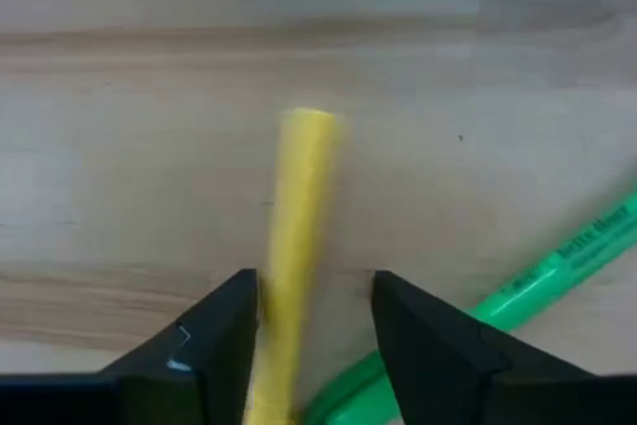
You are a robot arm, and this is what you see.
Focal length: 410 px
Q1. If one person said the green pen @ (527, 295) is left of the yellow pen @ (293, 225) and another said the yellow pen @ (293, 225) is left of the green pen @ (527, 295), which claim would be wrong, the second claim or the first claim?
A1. the first claim

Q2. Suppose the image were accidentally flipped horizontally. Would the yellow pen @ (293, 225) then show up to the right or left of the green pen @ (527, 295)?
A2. right

